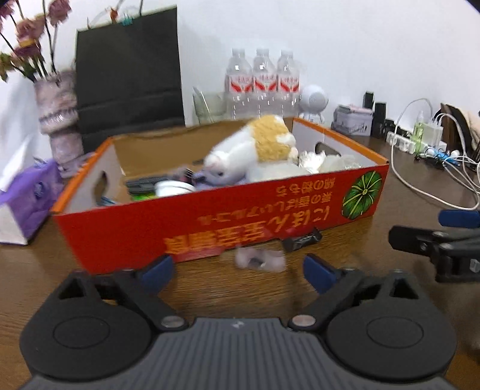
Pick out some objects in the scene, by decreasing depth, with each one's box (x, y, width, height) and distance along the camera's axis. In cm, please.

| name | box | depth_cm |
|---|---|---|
| clear plastic bottle | [277, 50, 23, 67] | 50.2 |
| clear plastic bottle | [252, 49, 29, 68] | 49.3 |
| clear plastic bottle | [225, 49, 28, 70] | 48.9 |
| white power strip | [386, 131, 61, 23] | 47.4 |
| clear plastic bottle | [410, 111, 14, 42] | 46.9 |
| black paper bag | [76, 8, 108, 144] | 39.0 |
| clear plastic packet | [298, 151, 28, 23] | 29.5 |
| plush toy | [204, 115, 94, 71] | 25.1 |
| small black packet | [282, 228, 40, 25] | 20.3 |
| clear plastic packet | [235, 247, 51, 25] | 18.1 |
| red cardboard box | [52, 118, 336, 156] | 14.8 |

